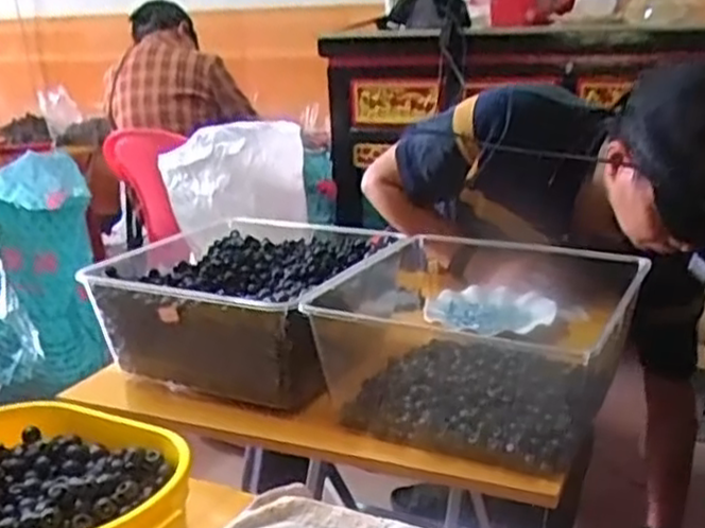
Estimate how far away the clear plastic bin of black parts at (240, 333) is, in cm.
95.5
